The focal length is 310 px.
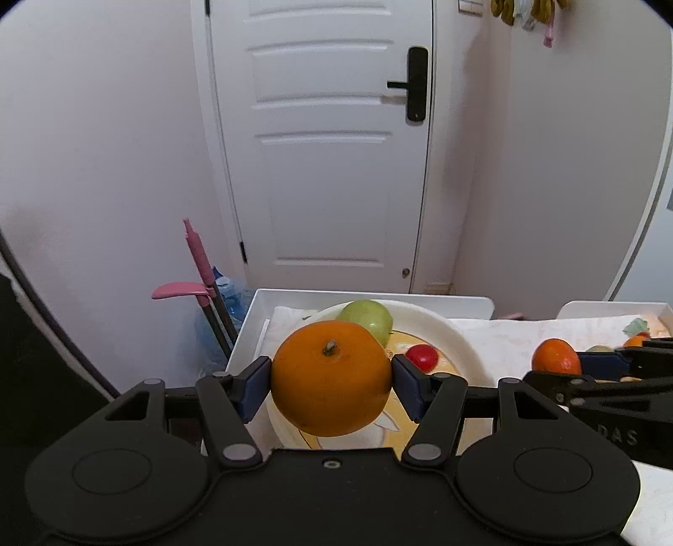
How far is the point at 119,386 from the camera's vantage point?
657 millimetres

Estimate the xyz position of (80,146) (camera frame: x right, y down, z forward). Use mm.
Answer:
(-556, -316, 466)

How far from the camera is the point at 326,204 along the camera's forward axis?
4.003 feet

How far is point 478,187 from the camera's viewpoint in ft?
3.41

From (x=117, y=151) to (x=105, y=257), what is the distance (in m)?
0.27

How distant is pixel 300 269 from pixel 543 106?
1179 millimetres

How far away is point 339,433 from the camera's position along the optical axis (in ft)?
0.44

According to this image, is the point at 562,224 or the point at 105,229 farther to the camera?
the point at 105,229

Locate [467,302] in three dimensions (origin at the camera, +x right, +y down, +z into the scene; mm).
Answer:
(153, 13, 337)

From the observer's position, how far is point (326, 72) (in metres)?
0.89

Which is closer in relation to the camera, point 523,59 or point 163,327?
point 523,59

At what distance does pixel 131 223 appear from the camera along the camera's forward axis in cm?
70.4

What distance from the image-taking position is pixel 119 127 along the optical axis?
580 millimetres

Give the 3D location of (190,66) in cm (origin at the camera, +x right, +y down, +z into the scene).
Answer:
(-50.4, -79.3, 81.5)

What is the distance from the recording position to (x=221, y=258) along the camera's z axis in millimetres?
1306

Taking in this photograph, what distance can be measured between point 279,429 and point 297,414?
11.2cm

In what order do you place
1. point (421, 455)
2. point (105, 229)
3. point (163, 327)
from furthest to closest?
point (163, 327)
point (105, 229)
point (421, 455)

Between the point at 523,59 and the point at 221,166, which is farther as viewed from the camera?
the point at 221,166

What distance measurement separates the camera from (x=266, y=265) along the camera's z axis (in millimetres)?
1448

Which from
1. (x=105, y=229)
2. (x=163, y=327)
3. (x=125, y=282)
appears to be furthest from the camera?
(x=163, y=327)

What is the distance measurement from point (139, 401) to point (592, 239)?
0.67 metres

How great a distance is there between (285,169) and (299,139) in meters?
0.14

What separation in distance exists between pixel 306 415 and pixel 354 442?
143mm
